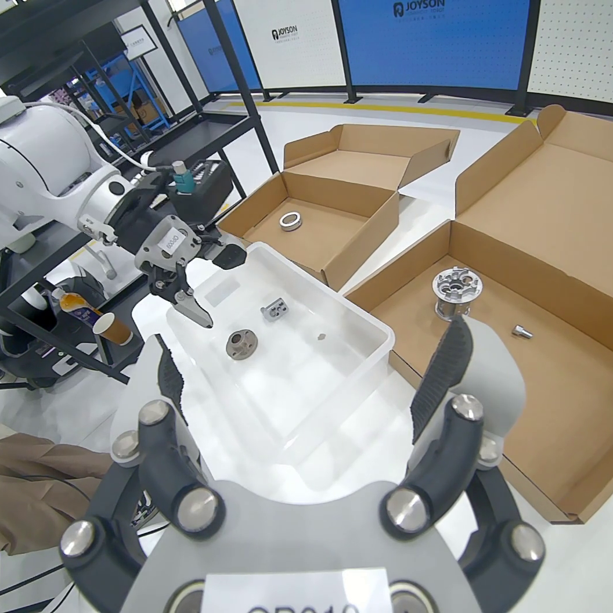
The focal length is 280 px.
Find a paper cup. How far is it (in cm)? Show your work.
Position in the image: (107, 326)
Edge pixels: (99, 318), (125, 344)
Size in the image = √((125 − 99)² + (344 − 318)²) = 37 px
True size ≈ 11.3 cm
Distance = focal length × true size ÷ size in the image = 280 × 11.3 ÷ 37 = 85.5 cm
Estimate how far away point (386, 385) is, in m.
0.362
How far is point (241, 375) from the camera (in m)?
0.433
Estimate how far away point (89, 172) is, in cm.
28.6
